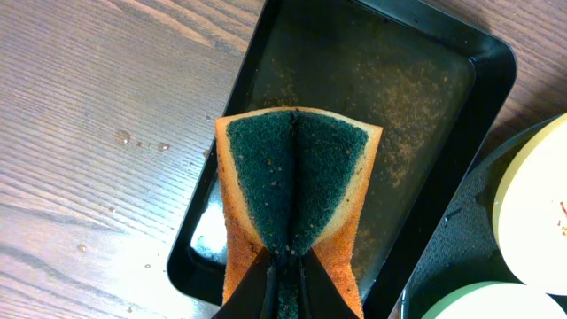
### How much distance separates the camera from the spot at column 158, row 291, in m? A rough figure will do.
About 0.27 metres from the camera.

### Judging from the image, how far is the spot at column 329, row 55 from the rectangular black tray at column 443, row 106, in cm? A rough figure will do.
Approximately 11 centimetres.

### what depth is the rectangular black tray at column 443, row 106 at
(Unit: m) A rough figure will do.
Its depth is about 0.25 metres.

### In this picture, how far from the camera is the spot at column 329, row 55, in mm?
The spot at column 329, row 55 sits about 236 millimetres away.

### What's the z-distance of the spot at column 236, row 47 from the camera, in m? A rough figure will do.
0.23 metres from the camera.

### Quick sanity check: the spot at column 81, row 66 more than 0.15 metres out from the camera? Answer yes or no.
yes

